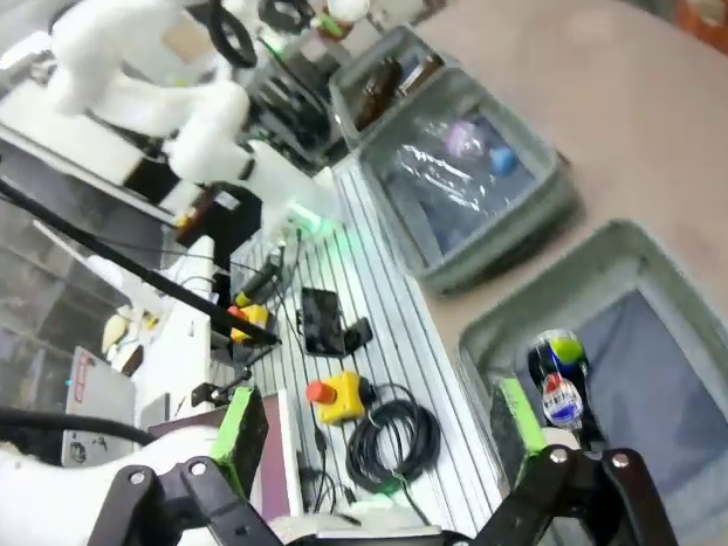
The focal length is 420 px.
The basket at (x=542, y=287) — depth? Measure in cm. around 39.3 centimetres
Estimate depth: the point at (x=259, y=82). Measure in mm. around 1954 millimetres
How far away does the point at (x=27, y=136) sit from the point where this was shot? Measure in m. around 2.680 metres
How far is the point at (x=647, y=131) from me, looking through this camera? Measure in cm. around 44.6 centimetres
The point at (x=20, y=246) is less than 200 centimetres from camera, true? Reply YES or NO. NO
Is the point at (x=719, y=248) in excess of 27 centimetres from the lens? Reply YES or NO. YES
